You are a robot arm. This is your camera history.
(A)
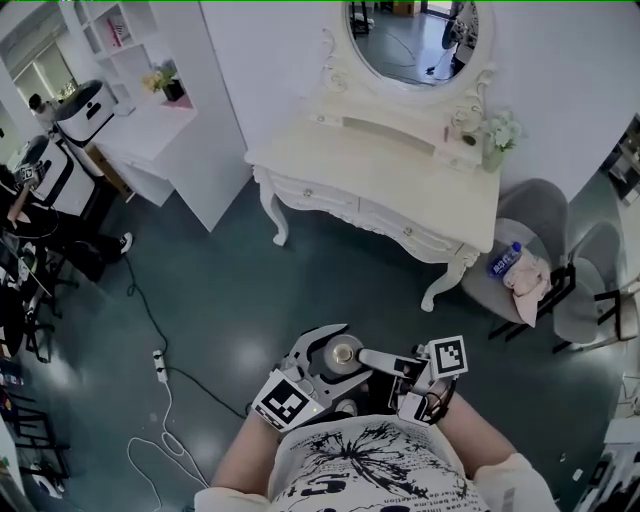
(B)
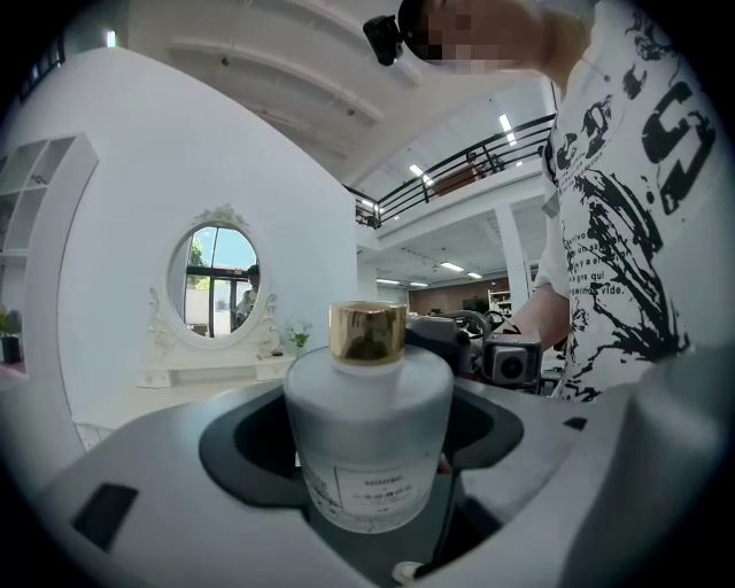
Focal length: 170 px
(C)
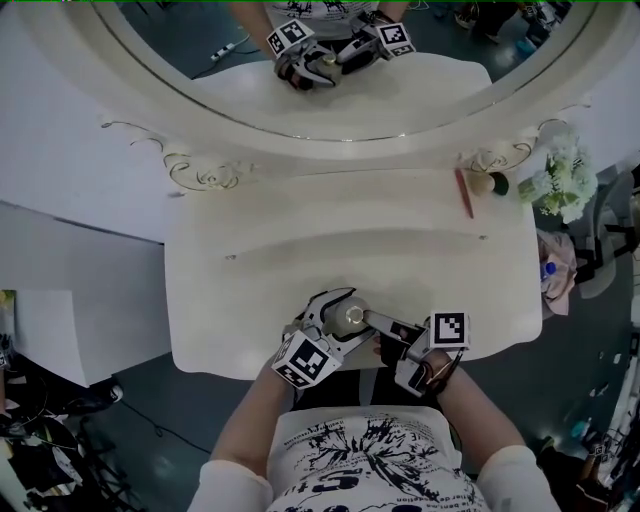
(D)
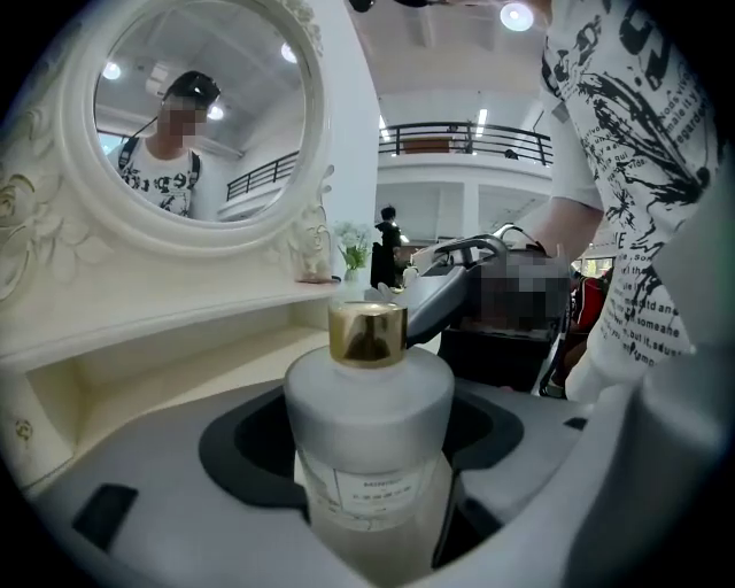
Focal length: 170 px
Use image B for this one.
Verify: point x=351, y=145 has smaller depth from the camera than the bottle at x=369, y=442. No.
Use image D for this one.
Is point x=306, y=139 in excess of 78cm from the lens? No.
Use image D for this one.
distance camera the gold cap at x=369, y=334 Roughly 7.8cm from the viewpoint.
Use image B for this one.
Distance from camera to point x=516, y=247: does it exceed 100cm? Yes.
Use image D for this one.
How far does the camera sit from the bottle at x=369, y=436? Approximately 6.1cm.
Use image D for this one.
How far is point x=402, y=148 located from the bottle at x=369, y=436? Approximately 375.6cm.
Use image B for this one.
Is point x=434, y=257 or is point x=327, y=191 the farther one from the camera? My answer is point x=434, y=257.
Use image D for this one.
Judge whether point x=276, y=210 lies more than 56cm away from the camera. No.
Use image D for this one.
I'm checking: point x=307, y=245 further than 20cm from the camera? Yes.
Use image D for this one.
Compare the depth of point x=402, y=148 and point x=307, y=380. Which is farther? I'd go with point x=402, y=148.
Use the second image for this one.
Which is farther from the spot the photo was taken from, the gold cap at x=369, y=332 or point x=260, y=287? Point x=260, y=287 is the more distant one.
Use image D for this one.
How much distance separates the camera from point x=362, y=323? It's 7.8cm away.
